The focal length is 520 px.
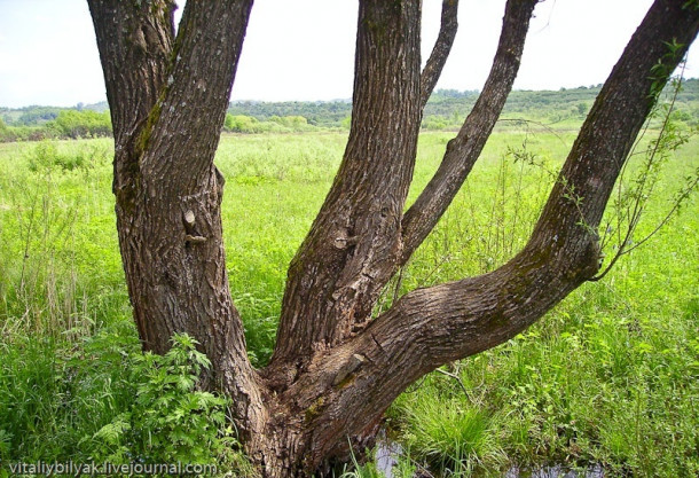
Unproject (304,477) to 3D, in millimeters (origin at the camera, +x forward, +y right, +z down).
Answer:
(2859, -251, 1322)

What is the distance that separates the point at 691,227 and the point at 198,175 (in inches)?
259

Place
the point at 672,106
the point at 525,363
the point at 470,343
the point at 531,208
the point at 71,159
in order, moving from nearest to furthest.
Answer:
the point at 672,106 < the point at 470,343 < the point at 525,363 < the point at 531,208 < the point at 71,159

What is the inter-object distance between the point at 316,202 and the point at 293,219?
1.97m

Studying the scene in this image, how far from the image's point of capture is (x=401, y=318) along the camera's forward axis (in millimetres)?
2734

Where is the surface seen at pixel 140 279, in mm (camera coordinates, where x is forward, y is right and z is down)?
(2527, -1025, 197)

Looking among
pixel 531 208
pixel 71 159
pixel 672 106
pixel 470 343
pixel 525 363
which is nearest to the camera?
pixel 672 106

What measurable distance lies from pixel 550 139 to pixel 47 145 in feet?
89.3

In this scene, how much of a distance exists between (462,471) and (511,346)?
1343 millimetres

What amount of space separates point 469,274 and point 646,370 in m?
1.70

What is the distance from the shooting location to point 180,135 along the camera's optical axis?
2.24m

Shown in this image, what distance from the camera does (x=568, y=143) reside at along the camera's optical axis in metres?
25.2

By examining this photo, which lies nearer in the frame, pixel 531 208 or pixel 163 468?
pixel 163 468

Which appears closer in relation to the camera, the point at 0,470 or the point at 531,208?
the point at 0,470

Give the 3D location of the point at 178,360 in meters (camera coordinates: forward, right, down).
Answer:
(2.44, -0.81, 0.58)

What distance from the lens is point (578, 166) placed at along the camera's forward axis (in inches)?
93.8

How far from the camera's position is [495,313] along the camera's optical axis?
2.58 m

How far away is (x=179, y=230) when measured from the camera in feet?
7.93

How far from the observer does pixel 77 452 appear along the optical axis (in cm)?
268

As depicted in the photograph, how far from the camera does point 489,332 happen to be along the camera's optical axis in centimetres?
263

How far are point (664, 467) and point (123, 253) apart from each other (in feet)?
10.4

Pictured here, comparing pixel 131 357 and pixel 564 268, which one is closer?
pixel 564 268

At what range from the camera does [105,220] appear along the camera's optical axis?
701 centimetres
